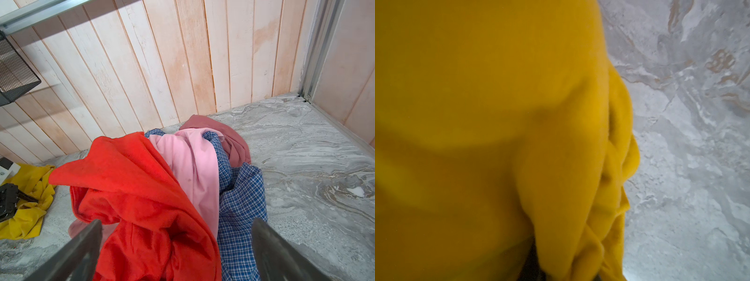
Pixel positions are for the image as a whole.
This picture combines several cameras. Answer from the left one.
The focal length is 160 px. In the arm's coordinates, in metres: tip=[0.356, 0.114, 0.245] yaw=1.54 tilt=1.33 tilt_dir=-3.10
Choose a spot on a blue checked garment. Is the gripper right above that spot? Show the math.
Blue checked garment: at (239, 209)
Where the gripper would land: (205, 268)
Offset right in the image ≈ 0.052 m
Offset up in the image ≈ 0.068 m
Image right, in the arm's axes = (cos(yaw), sin(yaw)) = (cos(1.54), sin(1.54)) = (0.031, 1.000)
Image up, in the arm's axes = (-sin(yaw), cos(yaw)) = (-1.000, 0.031)
Move = offset right · image right + offset up · image up = 0.052 · (0.031, 1.000) + 0.068 · (-1.000, 0.031) = (-0.066, 0.054) m
New position = tip + move = (0.356, 0.114) + (-0.066, 0.054) = (0.290, 0.168) m
Distance to move = √((-0.066)² + 0.054²) = 0.085 m
Lined up (within 0.02 m)? 0.085 ≥ 0.02, so no
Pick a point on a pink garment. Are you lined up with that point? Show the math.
Pink garment: at (191, 165)
Where the gripper would land: (205, 268)
Offset right in the image ≈ -0.011 m
Offset up in the image ≈ 0.150 m
Image right, in the arm's axes = (cos(yaw), sin(yaw)) = (cos(1.54), sin(1.54)) = (0.031, 1.000)
Image up, in the arm's axes = (-sin(yaw), cos(yaw)) = (-1.000, 0.031)
Move = offset right · image right + offset up · image up = -0.011 · (0.031, 1.000) + 0.150 · (-1.000, 0.031) = (-0.150, -0.006) m
New position = tip + move = (0.356, 0.114) + (-0.150, -0.006) = (0.206, 0.108) m
Distance to move = √((-0.150)² + (-0.006)²) = 0.150 m
Lined up (within 0.02 m)? 0.150 ≥ 0.02, so no
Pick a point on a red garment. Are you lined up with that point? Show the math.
Red garment: at (137, 185)
Where the gripper would land: (205, 268)
Offset right in the image ≈ -0.064 m
Offset up in the image ≈ 0.071 m
Image right, in the arm's axes = (cos(yaw), sin(yaw)) = (cos(1.54), sin(1.54)) = (0.031, 1.000)
Image up, in the arm's axes = (-sin(yaw), cos(yaw)) = (-1.000, 0.031)
Move = offset right · image right + offset up · image up = -0.064 · (0.031, 1.000) + 0.071 · (-1.000, 0.031) = (-0.073, -0.062) m
New position = tip + move = (0.356, 0.114) + (-0.073, -0.062) = (0.283, 0.052) m
Distance to move = √((-0.073)² + (-0.062)²) = 0.096 m
Lined up (within 0.02 m)? 0.096 ≥ 0.02, so no
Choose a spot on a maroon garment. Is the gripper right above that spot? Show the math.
Maroon garment: at (232, 139)
Where the gripper would land: (205, 268)
Offset right in the image ≈ 0.089 m
Offset up in the image ≈ 0.256 m
Image right, in the arm's axes = (cos(yaw), sin(yaw)) = (cos(1.54), sin(1.54)) = (0.031, 1.000)
Image up, in the arm's axes = (-sin(yaw), cos(yaw)) = (-1.000, 0.031)
Move = offset right · image right + offset up · image up = 0.089 · (0.031, 1.000) + 0.256 · (-1.000, 0.031) = (-0.253, 0.097) m
New position = tip + move = (0.356, 0.114) + (-0.253, 0.097) = (0.103, 0.211) m
Distance to move = √((-0.253)² + 0.097²) = 0.271 m
Lined up (within 0.02 m)? 0.271 ≥ 0.02, so no
